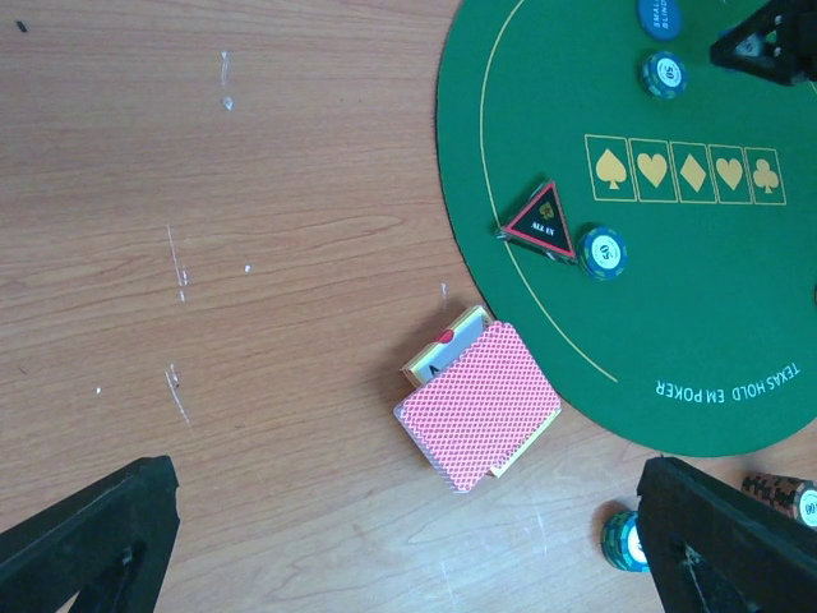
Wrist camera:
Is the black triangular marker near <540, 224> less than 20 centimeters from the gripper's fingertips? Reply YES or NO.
NO
